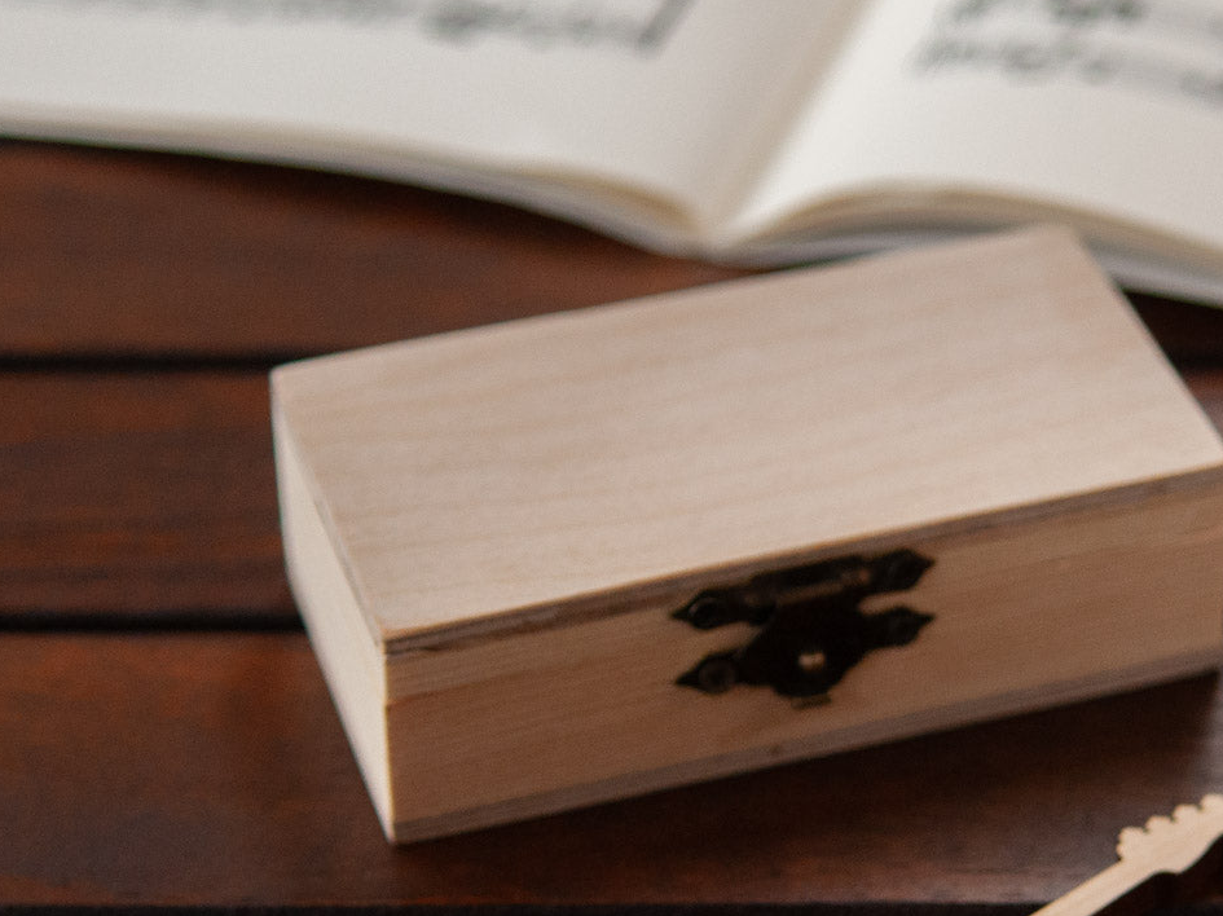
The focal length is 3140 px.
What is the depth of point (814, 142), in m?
0.473
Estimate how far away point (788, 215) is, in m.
0.460
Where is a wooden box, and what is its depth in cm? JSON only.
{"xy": [747, 523], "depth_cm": 37.6}
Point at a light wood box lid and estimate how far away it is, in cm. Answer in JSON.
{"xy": [731, 430], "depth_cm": 38.8}
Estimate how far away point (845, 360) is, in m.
0.400
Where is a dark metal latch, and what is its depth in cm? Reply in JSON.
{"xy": [805, 622], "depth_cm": 37.8}
